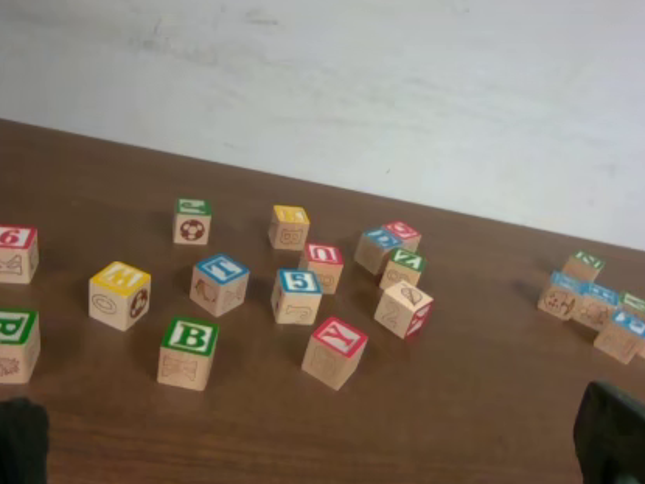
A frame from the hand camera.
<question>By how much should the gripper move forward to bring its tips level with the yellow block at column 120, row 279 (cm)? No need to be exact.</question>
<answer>22</answer>
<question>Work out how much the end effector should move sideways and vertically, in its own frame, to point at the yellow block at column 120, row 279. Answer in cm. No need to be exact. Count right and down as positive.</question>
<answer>[-12, 10]</answer>
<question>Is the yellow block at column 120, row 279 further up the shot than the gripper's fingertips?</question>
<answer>yes</answer>
